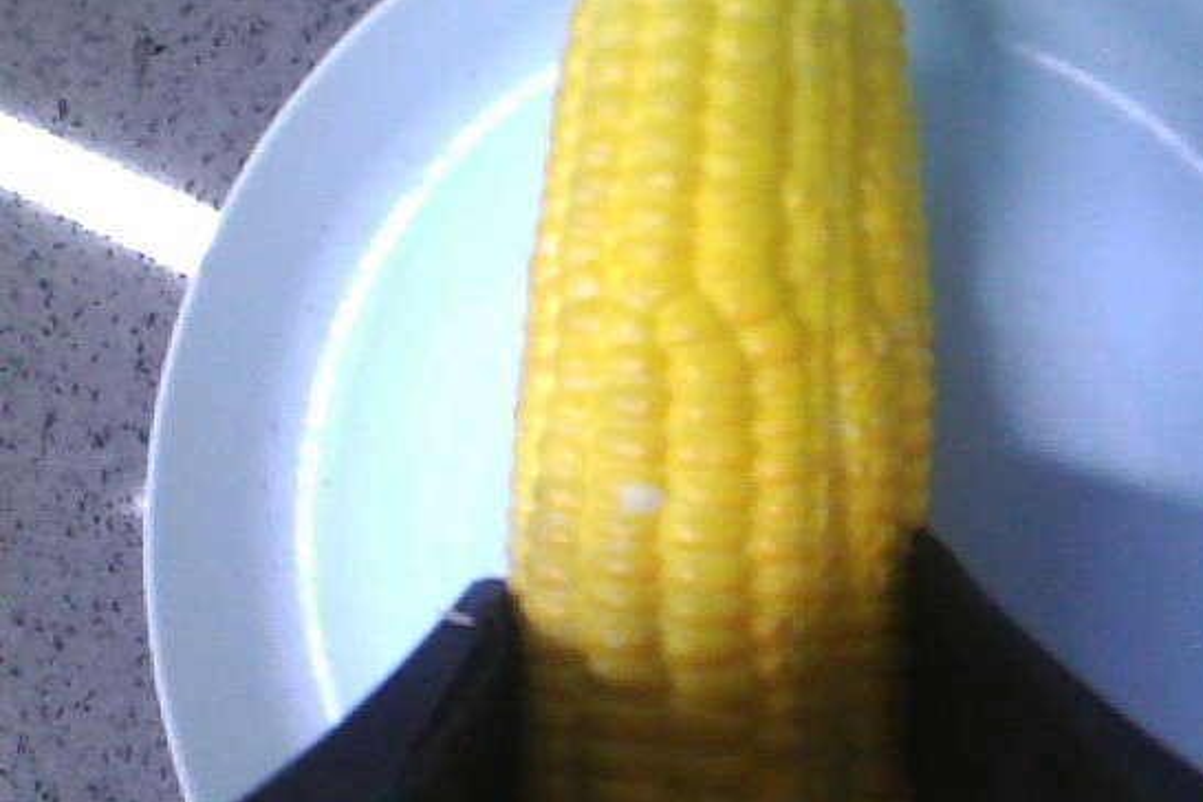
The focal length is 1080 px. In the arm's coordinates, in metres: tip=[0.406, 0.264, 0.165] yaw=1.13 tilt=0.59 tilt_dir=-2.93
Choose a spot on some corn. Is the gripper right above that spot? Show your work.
Corn: pixel (728, 338)
Spot straight below the gripper: (725, 655)
Error right in the picture: about 0.007 m
Error up in the picture: about 0.032 m
Picture right, in the arm's axes = (cos(yaw), sin(yaw)) = (cos(1.13), sin(1.13)) = (0.427, 0.904)
Picture up, in the arm's axes = (-sin(yaw), cos(yaw)) = (-0.904, 0.427)
Move = error right * picture right + error up * picture up = 0.007 * (0.427, 0.904) + 0.032 * (-0.904, 0.427) = (-0.026, 0.020) m
Goal = tip + move = (0.406, 0.264) + (-0.026, 0.020) = (0.380, 0.284) m
Length of the move = sqrt((-0.026)^2 + 0.020^2) = 0.033 m
Lined up (within 0.02 m)? 0.033 >= 0.02, so no
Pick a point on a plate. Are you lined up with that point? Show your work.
Plate: pixel (1146, 294)
Spot straight below the gripper: (725, 655)
Error right in the picture: about 0.044 m
Error up in the picture: about 0.041 m
Picture right, in the arm's axes = (cos(yaw), sin(yaw)) = (cos(1.13), sin(1.13)) = (0.427, 0.904)
Picture up, in the arm's axes = (-sin(yaw), cos(yaw)) = (-0.904, 0.427)
Move = error right * picture right + error up * picture up = 0.044 * (0.427, 0.904) + 0.041 * (-0.904, 0.427) = (-0.018, 0.057) m
Goal = tip + move = (0.406, 0.264) + (-0.018, 0.057) = (0.388, 0.321) m
Length of the move = sqrt((-0.018)^2 + 0.057^2) = 0.060 m
Lined up (within 0.02 m)? 0.060 >= 0.02, so no
